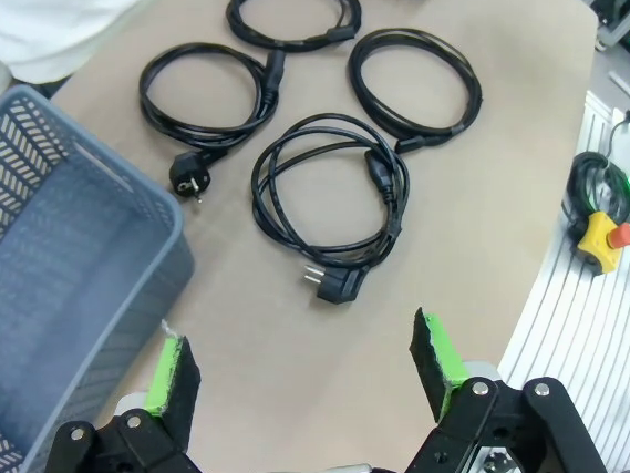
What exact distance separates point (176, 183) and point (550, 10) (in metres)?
0.70

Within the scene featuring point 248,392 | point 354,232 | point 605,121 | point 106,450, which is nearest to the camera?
point 106,450

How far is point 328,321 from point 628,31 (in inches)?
93.90

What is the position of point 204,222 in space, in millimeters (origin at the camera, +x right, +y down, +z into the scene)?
(-108, -14, 383)

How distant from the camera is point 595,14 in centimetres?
59.4

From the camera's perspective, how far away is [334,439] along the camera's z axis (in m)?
0.34

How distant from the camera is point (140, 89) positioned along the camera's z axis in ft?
1.30

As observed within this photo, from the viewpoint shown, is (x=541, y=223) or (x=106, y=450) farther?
(x=541, y=223)

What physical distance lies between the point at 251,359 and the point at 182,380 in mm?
243

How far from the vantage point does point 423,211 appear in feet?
1.36

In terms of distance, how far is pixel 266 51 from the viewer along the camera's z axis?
1.462 feet

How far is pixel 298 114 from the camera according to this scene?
0.43 metres

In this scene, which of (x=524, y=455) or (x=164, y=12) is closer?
(x=524, y=455)

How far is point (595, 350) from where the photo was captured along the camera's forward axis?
1.794 feet

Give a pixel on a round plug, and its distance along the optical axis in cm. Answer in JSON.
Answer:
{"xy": [189, 173], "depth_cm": 36.0}

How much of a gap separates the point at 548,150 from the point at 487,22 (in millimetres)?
224

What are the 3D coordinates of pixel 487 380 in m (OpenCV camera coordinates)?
(0.047, 0.039, 0.098)

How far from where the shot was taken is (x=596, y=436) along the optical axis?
0.51 m
